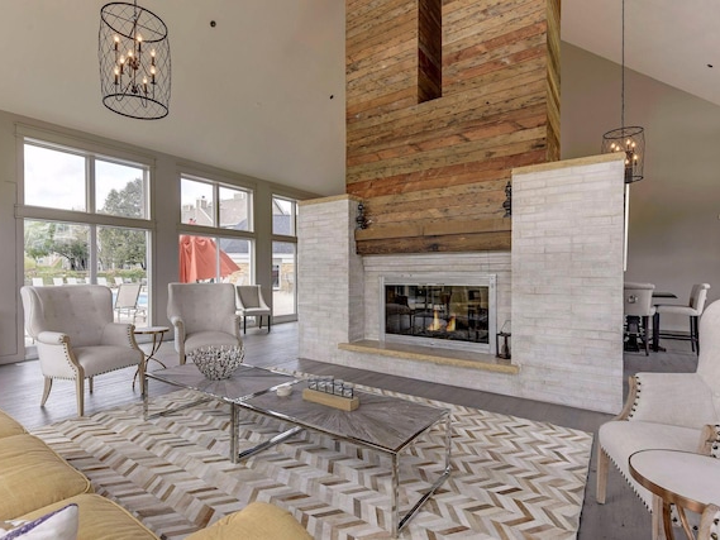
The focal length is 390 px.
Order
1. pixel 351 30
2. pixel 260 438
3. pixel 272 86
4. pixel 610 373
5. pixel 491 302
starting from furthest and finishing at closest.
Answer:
pixel 272 86 → pixel 351 30 → pixel 491 302 → pixel 610 373 → pixel 260 438

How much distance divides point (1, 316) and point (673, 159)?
403 inches

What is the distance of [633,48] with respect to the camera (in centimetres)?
616

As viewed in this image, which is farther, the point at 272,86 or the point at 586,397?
the point at 272,86

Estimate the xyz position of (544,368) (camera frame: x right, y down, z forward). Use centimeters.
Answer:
(160, 86, 349)

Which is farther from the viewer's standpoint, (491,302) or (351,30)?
(351,30)

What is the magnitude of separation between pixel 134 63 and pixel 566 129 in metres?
7.41

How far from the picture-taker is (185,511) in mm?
1839

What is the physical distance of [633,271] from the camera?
24.0 feet

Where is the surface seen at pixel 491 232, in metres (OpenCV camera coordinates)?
(1.25, -0.36, 3.82)

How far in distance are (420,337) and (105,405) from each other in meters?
3.10

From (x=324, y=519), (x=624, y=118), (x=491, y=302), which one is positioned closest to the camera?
(x=324, y=519)

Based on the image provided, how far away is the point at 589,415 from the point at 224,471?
2.75 m

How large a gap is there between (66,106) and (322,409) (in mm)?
5170

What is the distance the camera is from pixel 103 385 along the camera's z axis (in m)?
3.73

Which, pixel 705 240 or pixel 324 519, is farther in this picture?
pixel 705 240

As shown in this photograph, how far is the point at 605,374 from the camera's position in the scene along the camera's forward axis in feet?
10.6

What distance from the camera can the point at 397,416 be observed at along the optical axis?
208 cm

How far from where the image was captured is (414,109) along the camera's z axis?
14.4ft

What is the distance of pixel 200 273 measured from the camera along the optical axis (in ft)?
23.6

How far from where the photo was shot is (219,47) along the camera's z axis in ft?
16.7

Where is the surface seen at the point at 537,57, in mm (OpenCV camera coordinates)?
(1624, -1956, 3685)

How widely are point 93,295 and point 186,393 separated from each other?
4.31 ft
